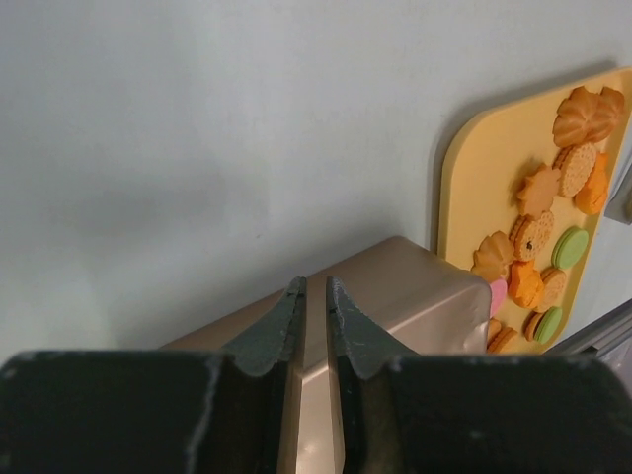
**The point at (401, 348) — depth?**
81 millimeters

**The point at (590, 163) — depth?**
313 millimeters

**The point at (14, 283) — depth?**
137 millimeters

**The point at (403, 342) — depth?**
178 millimeters

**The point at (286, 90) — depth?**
164 millimeters

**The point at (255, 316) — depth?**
191 millimeters

